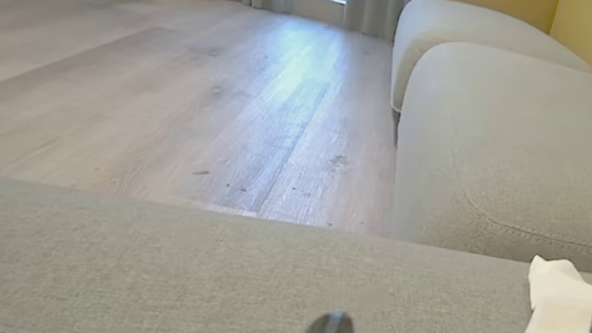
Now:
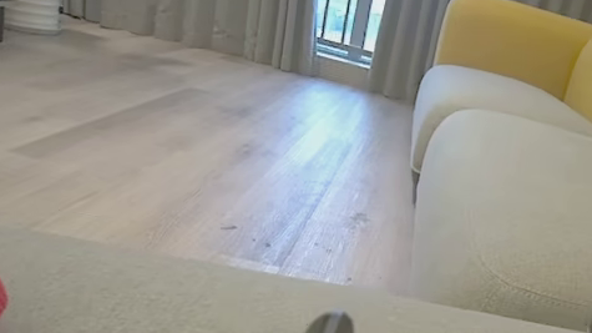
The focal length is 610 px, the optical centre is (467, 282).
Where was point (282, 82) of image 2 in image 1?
[253, 20]
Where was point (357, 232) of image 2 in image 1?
[336, 175]
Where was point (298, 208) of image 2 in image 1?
[274, 152]
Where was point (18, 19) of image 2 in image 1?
out of view
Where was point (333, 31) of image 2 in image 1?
out of view
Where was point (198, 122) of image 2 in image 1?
[165, 63]
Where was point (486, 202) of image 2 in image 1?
[471, 137]
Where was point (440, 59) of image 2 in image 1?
out of view
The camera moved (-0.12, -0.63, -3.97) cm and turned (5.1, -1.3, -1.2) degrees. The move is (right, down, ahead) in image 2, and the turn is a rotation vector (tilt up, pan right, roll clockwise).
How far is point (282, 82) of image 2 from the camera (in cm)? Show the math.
In image 1: (253, 20)
Lens distortion: small
Corrected for the turn = (253, 20) rotated by (-5.1, 1.3, 1.2) degrees = (280, 80)
Shift in x = 280 - 282 = -2 px, too small to triangulate
Estimated depth ≈ 304.1 cm
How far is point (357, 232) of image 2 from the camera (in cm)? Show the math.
In image 1: (336, 175)
Lens distortion: small
Corrected for the turn = (336, 175) rotated by (-5.1, 1.3, 1.2) degrees = (354, 228)
Shift in y = 228 - 232 = -4 px, too small to triangulate
Estimated depth ≈ 152.6 cm
